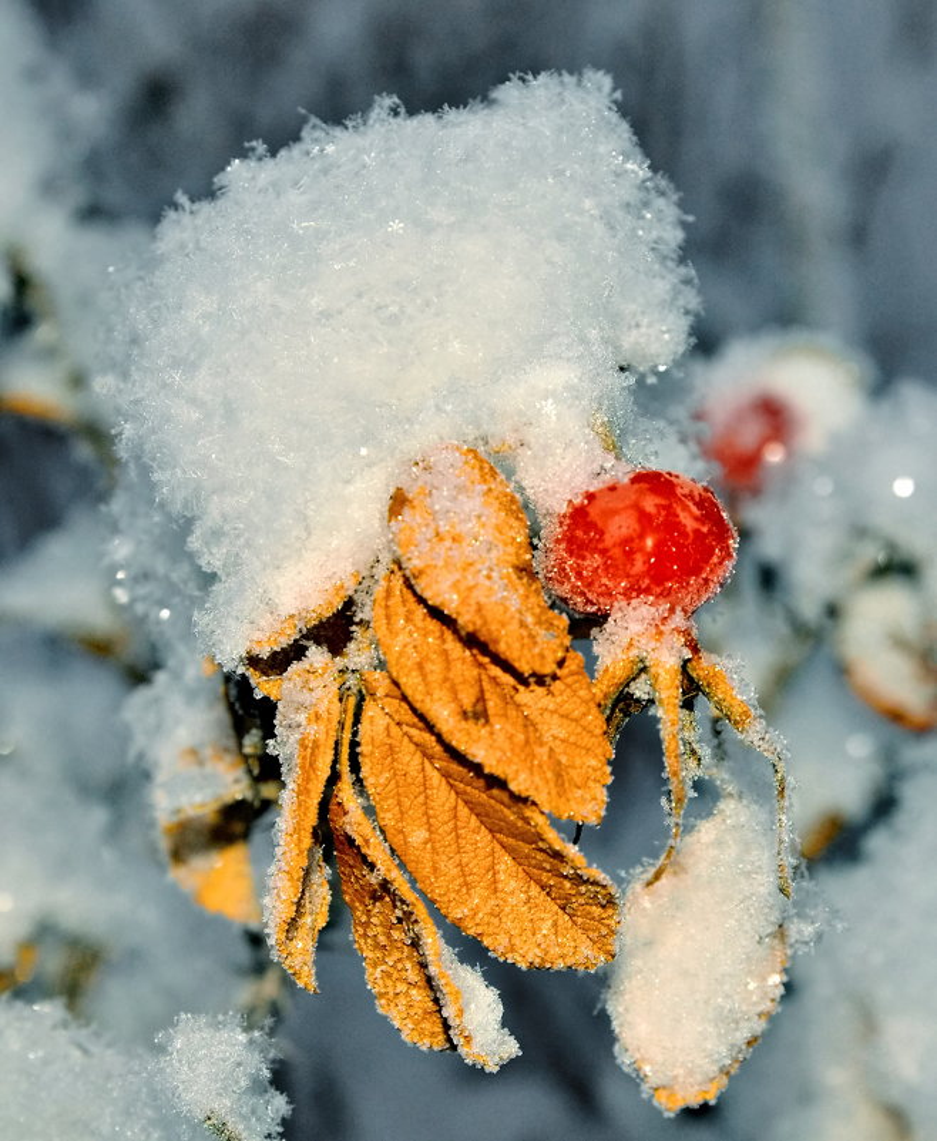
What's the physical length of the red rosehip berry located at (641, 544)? 1.5 centimetres
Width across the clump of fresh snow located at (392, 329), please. 5.4 centimetres
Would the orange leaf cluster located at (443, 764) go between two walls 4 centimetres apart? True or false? true
